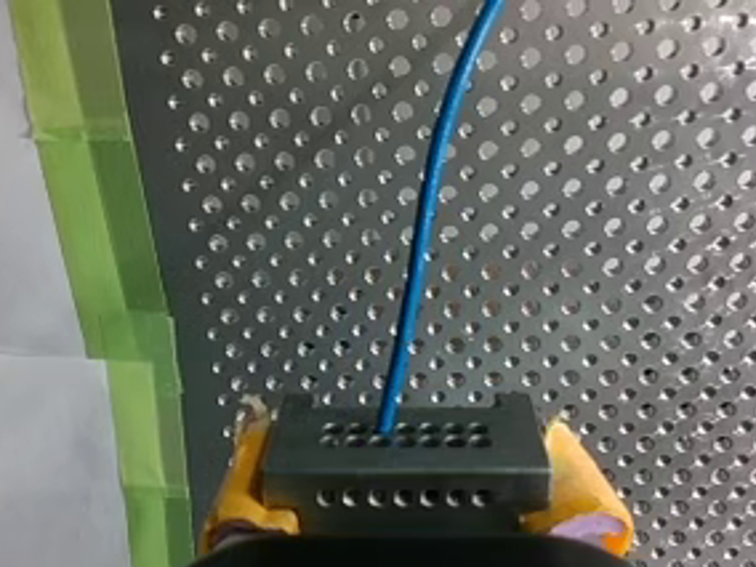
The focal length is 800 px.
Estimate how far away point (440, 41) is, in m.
0.367
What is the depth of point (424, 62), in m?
0.371
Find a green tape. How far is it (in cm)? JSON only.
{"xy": [65, 30], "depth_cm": 38.1}
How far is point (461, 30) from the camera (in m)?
0.365
